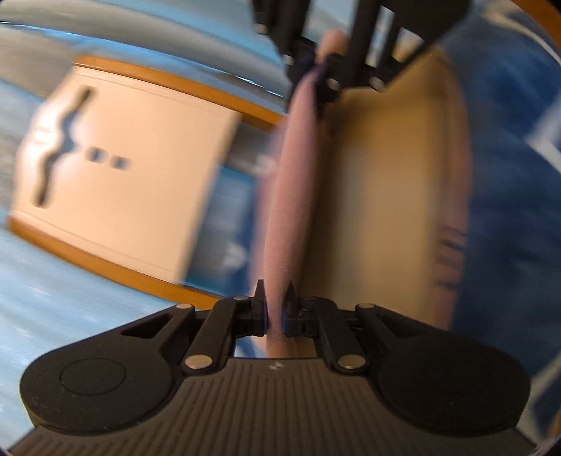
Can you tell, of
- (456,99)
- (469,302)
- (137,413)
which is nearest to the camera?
(137,413)

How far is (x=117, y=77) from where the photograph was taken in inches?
14.70

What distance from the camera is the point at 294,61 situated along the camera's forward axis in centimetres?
16.5

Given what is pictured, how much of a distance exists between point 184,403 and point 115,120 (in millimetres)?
473

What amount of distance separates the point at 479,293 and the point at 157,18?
65.6 cm

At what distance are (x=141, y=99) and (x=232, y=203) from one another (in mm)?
265

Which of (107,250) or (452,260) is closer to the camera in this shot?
(452,260)

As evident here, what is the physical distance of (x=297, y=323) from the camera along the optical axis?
98mm

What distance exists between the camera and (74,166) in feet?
1.10

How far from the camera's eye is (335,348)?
0.07 m

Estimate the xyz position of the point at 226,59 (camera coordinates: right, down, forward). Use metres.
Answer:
(-0.102, -0.335, 0.447)

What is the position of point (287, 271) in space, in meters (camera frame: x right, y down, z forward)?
(0.005, 0.022, 0.118)

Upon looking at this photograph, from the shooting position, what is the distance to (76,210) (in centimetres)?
33.0

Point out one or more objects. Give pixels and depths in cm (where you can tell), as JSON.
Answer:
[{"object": "pink garment", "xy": [291, 196]}, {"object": "cream folding board", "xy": [116, 168], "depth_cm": 36.3}]

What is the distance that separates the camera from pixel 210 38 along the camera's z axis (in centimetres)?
42.6

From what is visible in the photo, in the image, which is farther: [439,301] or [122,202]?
[122,202]

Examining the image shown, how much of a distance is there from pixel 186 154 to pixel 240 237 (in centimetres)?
17.3

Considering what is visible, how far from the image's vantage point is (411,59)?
10.0 cm
